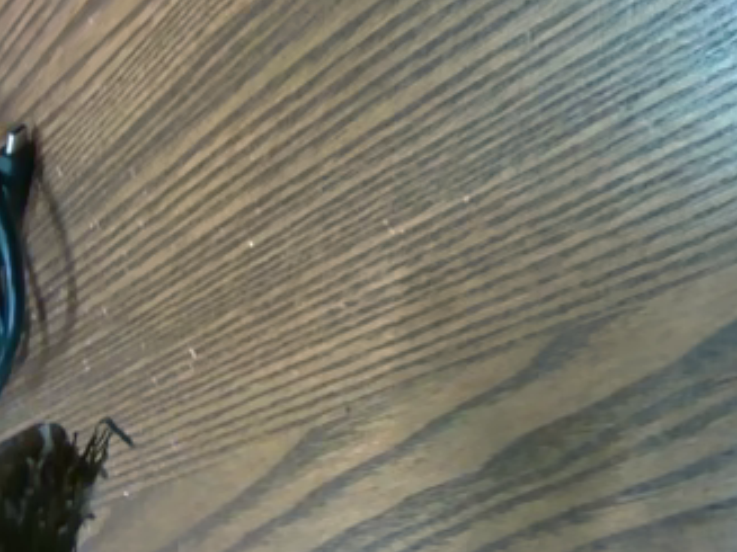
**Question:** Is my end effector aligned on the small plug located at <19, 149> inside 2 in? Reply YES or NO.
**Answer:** NO

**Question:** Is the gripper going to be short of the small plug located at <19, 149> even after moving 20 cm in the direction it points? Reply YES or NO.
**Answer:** NO

